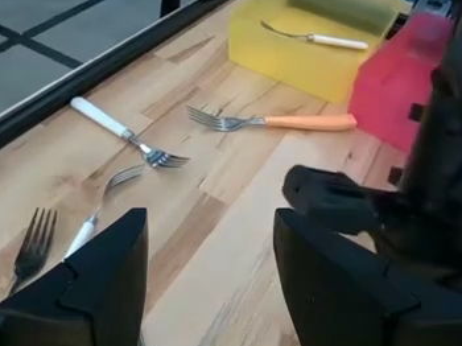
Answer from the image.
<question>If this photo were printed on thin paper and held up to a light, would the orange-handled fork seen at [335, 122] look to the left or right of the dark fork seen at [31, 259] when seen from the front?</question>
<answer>right</answer>
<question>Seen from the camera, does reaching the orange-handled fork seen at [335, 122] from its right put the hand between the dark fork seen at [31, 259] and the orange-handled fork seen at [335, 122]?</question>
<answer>no</answer>
